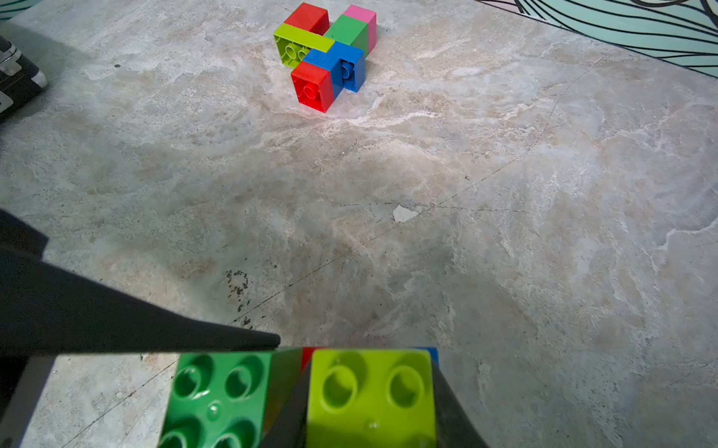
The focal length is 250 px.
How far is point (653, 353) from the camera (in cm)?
17.4
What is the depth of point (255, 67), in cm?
28.8
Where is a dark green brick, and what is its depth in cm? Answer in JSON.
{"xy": [217, 391], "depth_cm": 7.6}
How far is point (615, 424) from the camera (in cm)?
15.9
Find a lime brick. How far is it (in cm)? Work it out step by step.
Location: (371, 391)
Opposite edges: (308, 398), (434, 398)
Apparent size = 434 - 308 = 126 px
True size ≈ 3.1 cm
Distance = focal length × true size / apparent size = 250 × 3.1 / 126 = 6.2 cm
